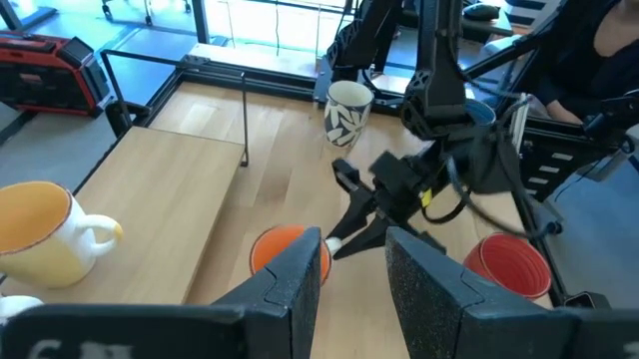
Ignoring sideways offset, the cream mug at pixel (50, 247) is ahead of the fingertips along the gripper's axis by 16 centimeters.
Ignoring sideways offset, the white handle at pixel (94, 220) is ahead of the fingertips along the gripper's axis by 20 centimeters.
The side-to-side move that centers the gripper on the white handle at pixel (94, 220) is 25 centimeters to the left.
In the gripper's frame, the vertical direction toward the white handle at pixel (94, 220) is down.
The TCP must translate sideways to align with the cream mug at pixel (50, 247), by 27 centimeters to the left.
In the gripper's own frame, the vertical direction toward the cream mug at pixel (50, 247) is down.
